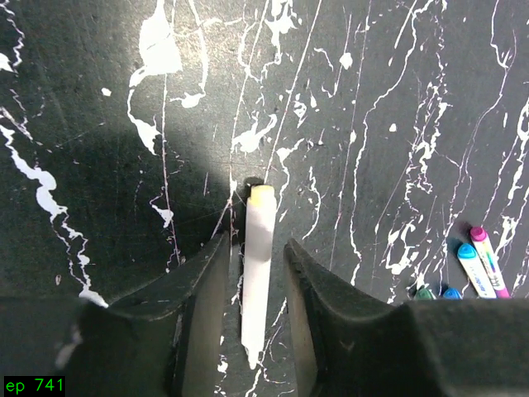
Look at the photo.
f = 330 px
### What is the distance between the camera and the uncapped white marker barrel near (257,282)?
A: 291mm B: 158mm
B

